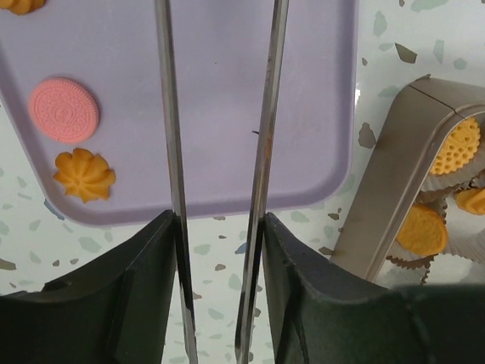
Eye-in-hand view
Prompt: Tapping the orange flower at (85, 174) on its left edge sends it which way, away from the centre or toward the centre of the image?
Response: toward the centre

Prompt: If a hand at the photo's centre reaches for the pink round at (64, 113), does it go left or right?
Response: left

Prompt: If the image is covered over from the bottom upward, is the orange flower at (85, 174) hidden before the pink round at (64, 113)?
Response: yes

Prompt: If the pink round at (64, 113) gets towed away from the middle of the image, which side goes first, right or left?
Response: left

